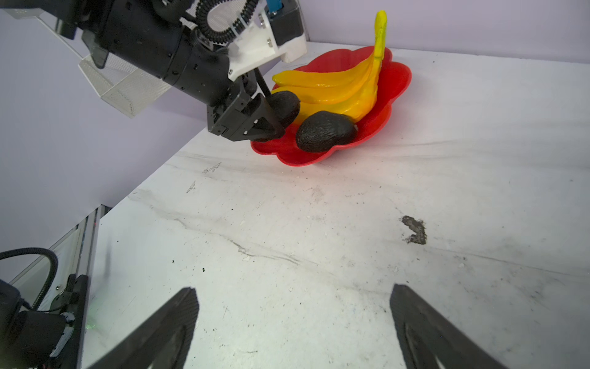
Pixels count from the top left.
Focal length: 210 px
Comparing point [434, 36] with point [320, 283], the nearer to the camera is point [320, 283].
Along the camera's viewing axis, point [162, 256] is 35cm out.
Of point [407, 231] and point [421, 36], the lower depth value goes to point [407, 231].
